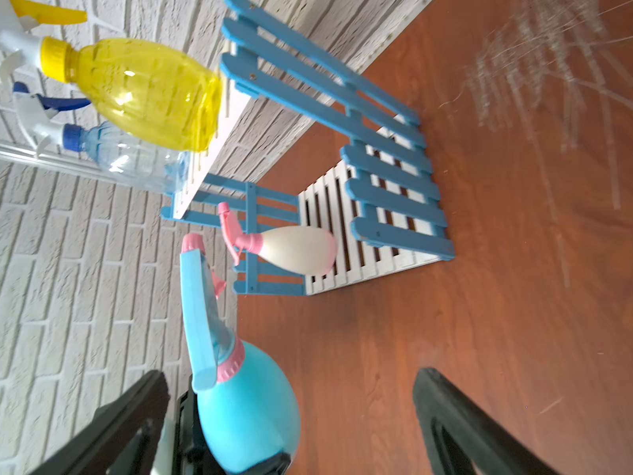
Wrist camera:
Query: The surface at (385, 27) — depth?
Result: approximately 482 mm
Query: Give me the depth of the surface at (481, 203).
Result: approximately 329 mm
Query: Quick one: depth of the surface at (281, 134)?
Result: approximately 685 mm
